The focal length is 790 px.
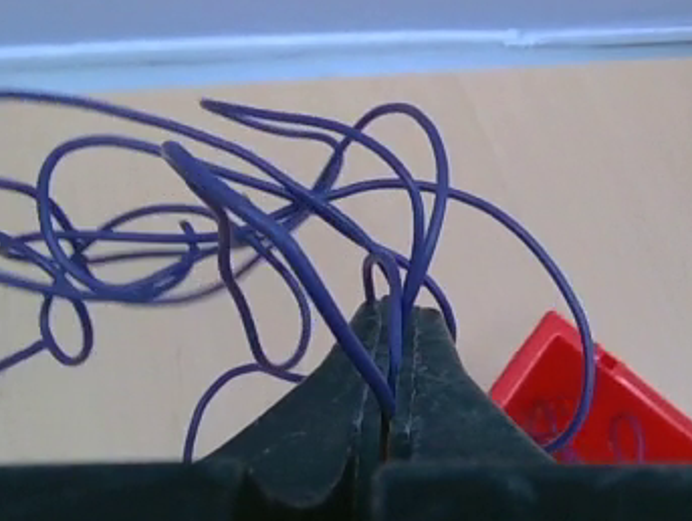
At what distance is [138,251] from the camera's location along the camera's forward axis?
417 mm

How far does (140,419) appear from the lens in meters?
0.377

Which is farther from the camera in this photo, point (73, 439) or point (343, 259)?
point (343, 259)

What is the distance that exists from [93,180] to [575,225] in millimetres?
281

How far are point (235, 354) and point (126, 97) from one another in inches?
6.68

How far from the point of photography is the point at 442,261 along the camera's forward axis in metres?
0.449

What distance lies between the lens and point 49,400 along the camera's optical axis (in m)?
0.374

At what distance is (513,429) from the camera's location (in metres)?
0.087

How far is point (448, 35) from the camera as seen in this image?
21.47 inches

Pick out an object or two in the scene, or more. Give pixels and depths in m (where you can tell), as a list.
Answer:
- purple cables (186, 223)
- red bin (596, 419): 0.357 m

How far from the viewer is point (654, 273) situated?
0.473 meters

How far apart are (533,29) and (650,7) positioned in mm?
98

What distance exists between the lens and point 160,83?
48.2 cm

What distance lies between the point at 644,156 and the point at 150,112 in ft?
1.053

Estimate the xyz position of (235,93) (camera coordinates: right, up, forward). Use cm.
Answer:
(-6.6, 10.0, 48.1)

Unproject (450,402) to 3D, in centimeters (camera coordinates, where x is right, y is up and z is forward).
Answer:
(1.3, -1.7, 9.6)

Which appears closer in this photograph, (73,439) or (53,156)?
(73,439)

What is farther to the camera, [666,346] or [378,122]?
[378,122]
